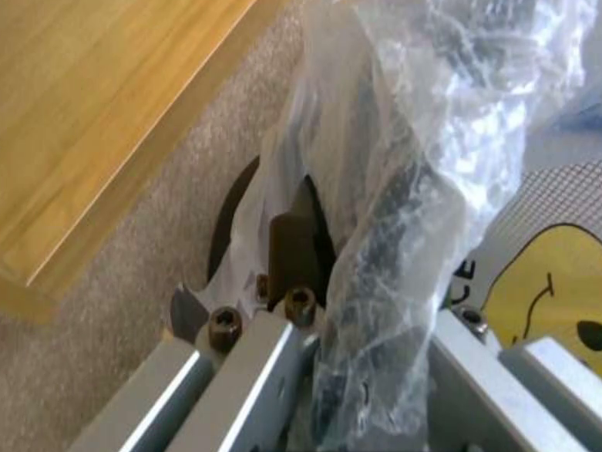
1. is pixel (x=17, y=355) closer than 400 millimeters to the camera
yes
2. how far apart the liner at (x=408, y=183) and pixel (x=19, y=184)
Best guess: 257 millimeters.
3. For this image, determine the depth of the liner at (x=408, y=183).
Its depth is about 88 millimeters.
